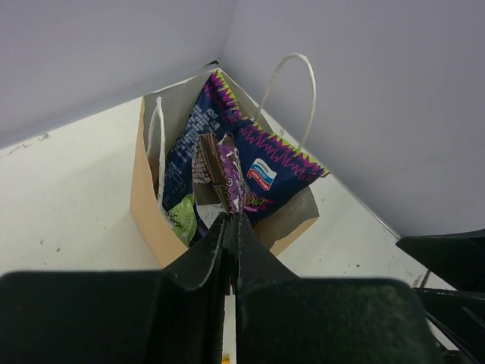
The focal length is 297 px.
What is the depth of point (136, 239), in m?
0.484
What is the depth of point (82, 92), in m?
0.560
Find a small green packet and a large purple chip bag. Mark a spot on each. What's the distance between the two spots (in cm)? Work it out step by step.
Small green packet: at (183, 216), depth ≈ 29.8 cm
Large purple chip bag: at (257, 162), depth ≈ 28.4 cm
Gap across the image ≈ 9.2 cm
Depth gap = 29.8 − 28.4 = 1.4 cm
Straight-line distance = √(gap across the image² + depth gap²) = √(9.2² + 1.4²) = 9.3 cm
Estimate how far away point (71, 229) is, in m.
0.461
